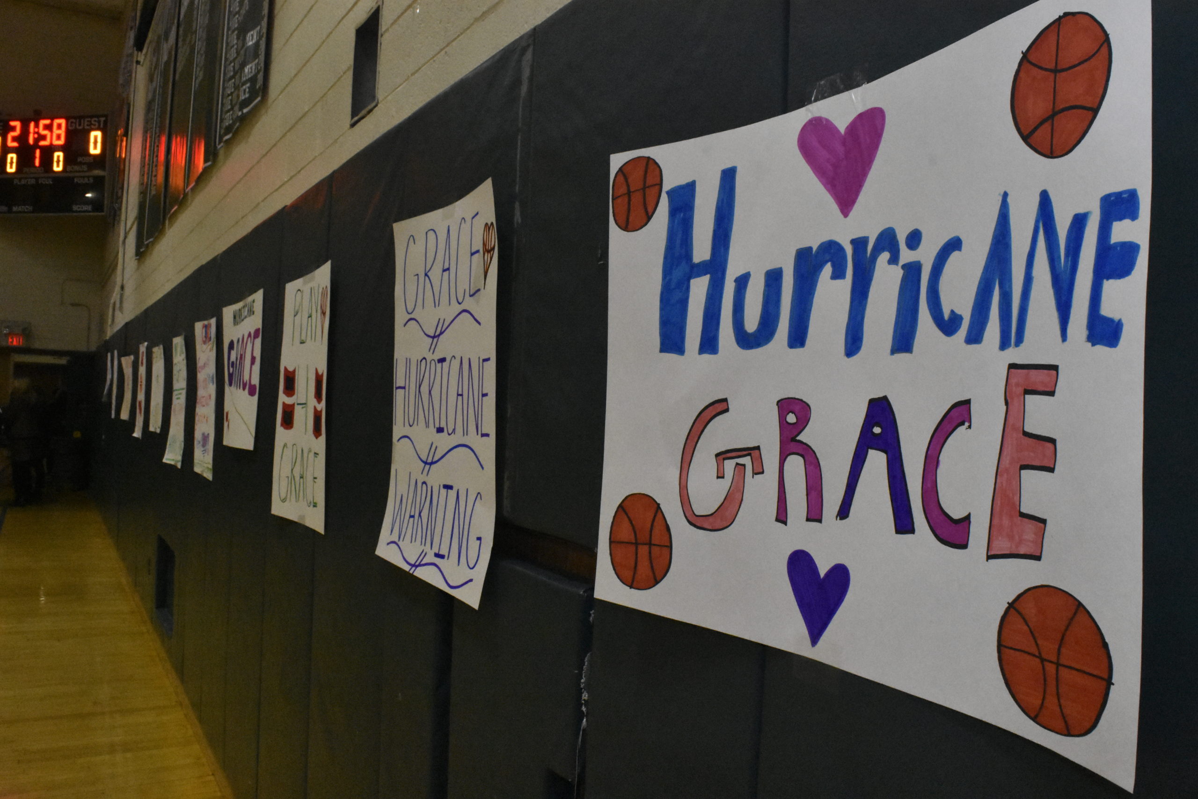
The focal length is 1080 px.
Tell me which of the dark vent on wall and the handwritten poster @ x=443, y=395 is more distant from the lens. Tell me briefly.
The dark vent on wall.
Guess how far the surface at x=657, y=490 is from the lens. Answer in a sentence.
The depth is 1.48 m.
Let me know the depth of the surface at x=905, y=522. Tell me briefly.
Looks like 1.25 m.
From where this photo was taken, how far away is the surface at x=1025, y=181? Answer in a sentence.
That's 1.18 m.
camera to the surface at x=776, y=411 distance pls
Answer in a sentence.
Its depth is about 1.35 m.
